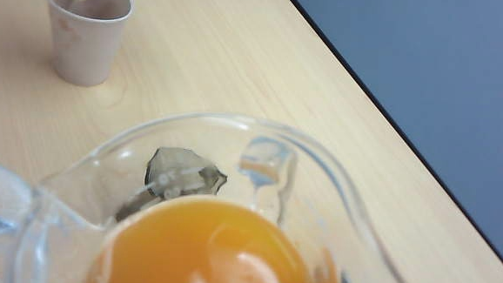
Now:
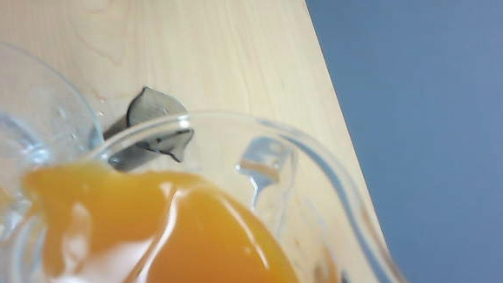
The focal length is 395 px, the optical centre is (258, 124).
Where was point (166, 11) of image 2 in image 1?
[175, 83]
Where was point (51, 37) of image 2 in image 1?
[76, 140]
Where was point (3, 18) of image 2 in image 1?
[31, 139]
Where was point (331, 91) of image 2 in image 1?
[364, 99]
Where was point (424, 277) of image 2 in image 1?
out of view
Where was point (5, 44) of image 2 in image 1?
[38, 160]
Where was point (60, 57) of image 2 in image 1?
[88, 155]
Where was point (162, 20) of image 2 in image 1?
[173, 92]
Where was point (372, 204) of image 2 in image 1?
[449, 197]
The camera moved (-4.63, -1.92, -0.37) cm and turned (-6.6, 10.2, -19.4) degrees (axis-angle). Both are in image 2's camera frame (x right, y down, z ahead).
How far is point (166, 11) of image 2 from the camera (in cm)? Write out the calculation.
Same point in image 1: (175, 83)
Lens distortion: small
Corrected for the turn = (175, 83) rotated by (6.6, -10.2, 19.4) degrees = (125, -6)
Disparity in x = 125 − 166 = -41 px
Pixels from centre = 125 − 258 = -133 px
Depth = (focal length × move right − pixels from centre × move ahead) / disparity = (395 × (-4.63) − (-133) × (-0.37)) / (-41) = (-1828.85 − 49.21) / (-41) = -1878.06 / (-41) = 45.8 cm
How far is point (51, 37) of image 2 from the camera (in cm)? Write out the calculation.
Same point in image 1: (76, 140)
Lens distortion: small
Corrected for the turn = (76, 140) rotated by (6.6, -10.2, 19.4) degrees = (-6, 13)
Disparity in x = -6 − 51 = -57 px
Pixels from centre = -6 − 258 = -264 px
Depth = (focal length × move right − pixels from centre × move ahead) / disparity = (395 × (-4.63) − (-264) × (-0.37)) / (-57) = (-1828.85 − 97.68) / (-57) = -1926.53 / (-57) = 33.8 cm
